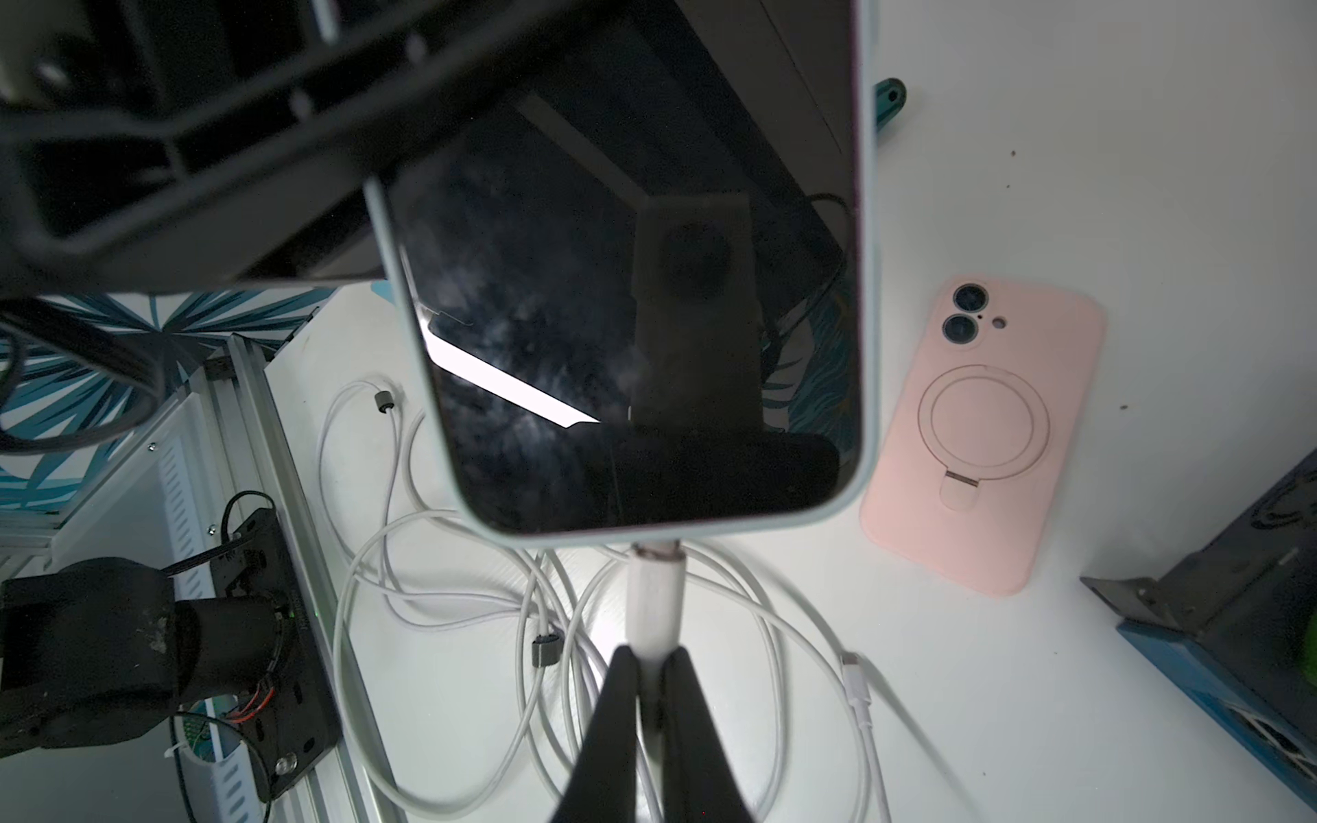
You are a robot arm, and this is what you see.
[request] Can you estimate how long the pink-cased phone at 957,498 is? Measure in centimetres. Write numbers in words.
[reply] Fifteen centimetres
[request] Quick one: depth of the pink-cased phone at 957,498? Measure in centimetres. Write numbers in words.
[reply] Twenty-four centimetres
